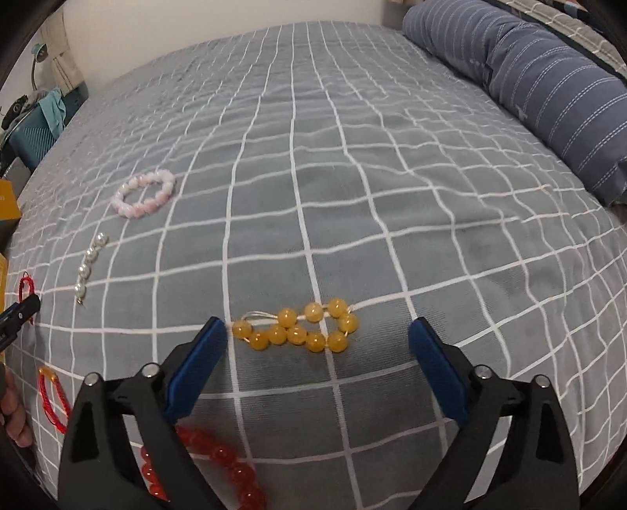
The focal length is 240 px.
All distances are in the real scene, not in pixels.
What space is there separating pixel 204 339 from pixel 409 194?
15.7cm

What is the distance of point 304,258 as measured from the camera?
0.138 metres

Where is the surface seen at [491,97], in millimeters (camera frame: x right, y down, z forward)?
(397, -368, 363)

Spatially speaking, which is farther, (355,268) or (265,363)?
(355,268)

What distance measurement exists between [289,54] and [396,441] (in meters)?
0.760

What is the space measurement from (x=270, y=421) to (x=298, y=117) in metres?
0.289

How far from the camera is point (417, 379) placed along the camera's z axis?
103 mm

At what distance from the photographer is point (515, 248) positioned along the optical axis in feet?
0.449

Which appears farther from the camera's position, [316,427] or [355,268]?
[355,268]

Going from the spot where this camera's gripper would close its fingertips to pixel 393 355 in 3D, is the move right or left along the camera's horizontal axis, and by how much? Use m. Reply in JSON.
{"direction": "right", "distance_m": 0.035}

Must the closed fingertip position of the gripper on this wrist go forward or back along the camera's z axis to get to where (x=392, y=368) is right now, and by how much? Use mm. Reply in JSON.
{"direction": "back", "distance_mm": 22}

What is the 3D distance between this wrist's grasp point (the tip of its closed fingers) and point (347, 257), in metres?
0.039

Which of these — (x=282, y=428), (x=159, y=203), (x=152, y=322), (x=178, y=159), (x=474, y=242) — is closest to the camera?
(x=282, y=428)

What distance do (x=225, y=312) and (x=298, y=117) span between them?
0.232 m

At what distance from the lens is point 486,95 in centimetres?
37.3

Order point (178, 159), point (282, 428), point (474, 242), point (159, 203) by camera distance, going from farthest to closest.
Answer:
point (178, 159)
point (159, 203)
point (474, 242)
point (282, 428)

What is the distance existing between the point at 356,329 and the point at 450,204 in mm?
115

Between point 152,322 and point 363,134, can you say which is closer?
point 152,322

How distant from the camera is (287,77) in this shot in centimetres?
36.3

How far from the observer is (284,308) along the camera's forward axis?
12.2cm

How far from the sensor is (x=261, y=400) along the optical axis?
9.9cm

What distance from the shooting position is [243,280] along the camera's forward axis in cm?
13.1

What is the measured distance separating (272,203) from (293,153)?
65 millimetres

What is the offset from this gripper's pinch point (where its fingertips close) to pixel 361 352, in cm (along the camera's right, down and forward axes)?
(1.9, 1.2, -1.7)

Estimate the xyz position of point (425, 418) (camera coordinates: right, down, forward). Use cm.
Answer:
(5.2, 8.1, 9.2)

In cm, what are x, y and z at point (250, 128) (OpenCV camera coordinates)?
(-7.9, -14.3, 23.7)

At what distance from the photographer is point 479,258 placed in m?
0.137
